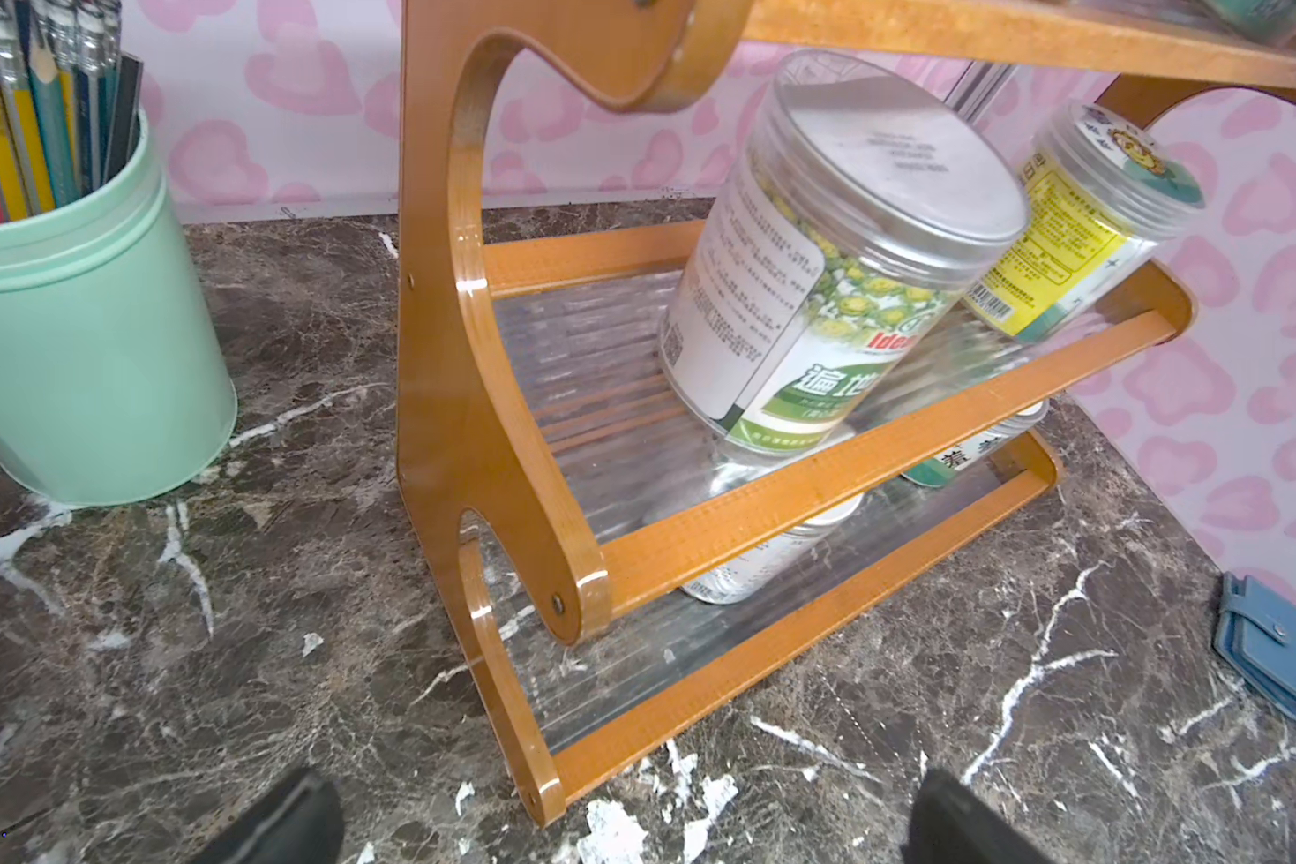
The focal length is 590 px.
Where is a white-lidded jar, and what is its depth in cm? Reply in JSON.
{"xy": [870, 205], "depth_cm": 15.4}
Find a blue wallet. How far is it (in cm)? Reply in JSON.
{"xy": [1264, 634], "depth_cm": 49.9}
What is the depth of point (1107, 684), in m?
0.438
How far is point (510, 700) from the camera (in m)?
0.270
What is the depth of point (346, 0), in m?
0.369
